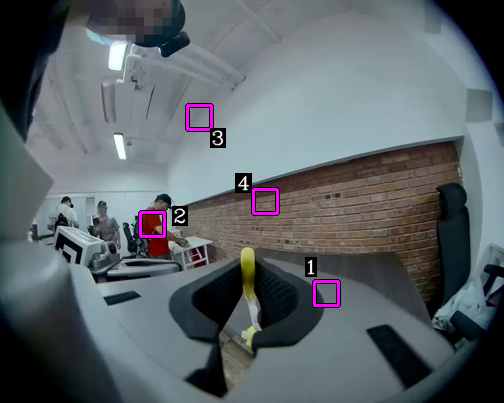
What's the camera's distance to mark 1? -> I'd say 0.41 m.
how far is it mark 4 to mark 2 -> It's about 1.28 m.
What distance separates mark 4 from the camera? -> 1.18 m.
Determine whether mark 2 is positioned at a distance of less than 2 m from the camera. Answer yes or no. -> yes
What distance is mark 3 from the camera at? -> Approximately 1.91 m.
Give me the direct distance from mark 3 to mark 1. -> Around 2.84 m.
